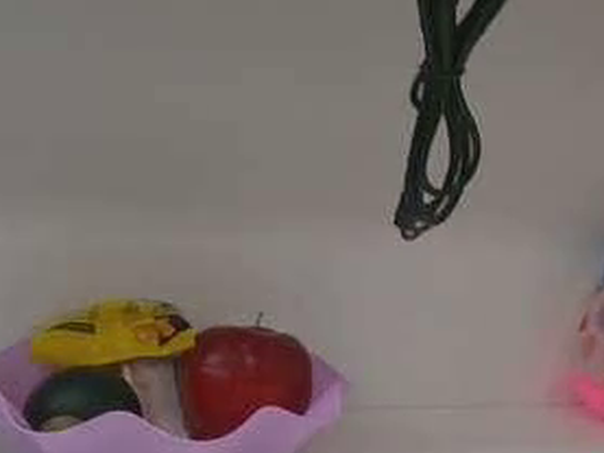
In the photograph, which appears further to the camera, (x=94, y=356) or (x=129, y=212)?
(x=129, y=212)

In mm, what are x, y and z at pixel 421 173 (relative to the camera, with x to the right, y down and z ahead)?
(54, -23, 385)

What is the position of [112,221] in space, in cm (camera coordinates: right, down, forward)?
(-12.5, -0.2, 58.4)

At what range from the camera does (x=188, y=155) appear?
0.593 metres

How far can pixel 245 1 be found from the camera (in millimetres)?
594

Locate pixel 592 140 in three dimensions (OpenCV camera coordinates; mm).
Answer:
(229, -68, 668)

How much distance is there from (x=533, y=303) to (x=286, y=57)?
0.884 feet

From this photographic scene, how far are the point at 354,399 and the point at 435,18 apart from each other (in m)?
0.360

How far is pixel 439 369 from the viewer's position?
65.4 centimetres

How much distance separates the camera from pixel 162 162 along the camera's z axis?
1.933 ft

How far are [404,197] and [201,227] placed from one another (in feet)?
0.764

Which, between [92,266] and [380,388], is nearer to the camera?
[92,266]

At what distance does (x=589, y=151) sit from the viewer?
26.32 inches

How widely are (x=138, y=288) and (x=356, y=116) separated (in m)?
0.194

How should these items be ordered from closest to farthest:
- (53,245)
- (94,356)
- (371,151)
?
1. (94,356)
2. (53,245)
3. (371,151)

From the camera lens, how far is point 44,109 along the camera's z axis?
1.867 feet

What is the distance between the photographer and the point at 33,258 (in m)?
0.574

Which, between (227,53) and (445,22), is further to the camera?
(227,53)

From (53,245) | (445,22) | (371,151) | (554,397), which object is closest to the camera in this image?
(445,22)

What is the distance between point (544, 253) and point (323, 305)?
0.605 ft

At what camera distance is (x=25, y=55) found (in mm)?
564

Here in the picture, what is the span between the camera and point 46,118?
0.570 metres

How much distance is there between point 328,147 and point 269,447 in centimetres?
25.4
